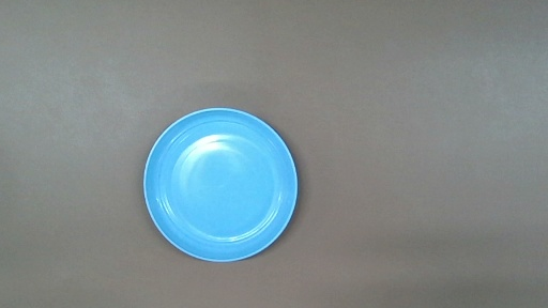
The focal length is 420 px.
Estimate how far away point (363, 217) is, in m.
0.55
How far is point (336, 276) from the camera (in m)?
0.57
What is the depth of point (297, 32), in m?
0.52
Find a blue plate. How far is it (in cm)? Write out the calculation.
Position in the image: (221, 186)
Opposite edges: (143, 185), (298, 185)
Apparent span = 298 - 143 = 155 px
Physical span ≈ 20.0 cm
Distance from the camera = focal length × physical span / apparent span = 420 × 20.0 / 155 = 54.2 cm
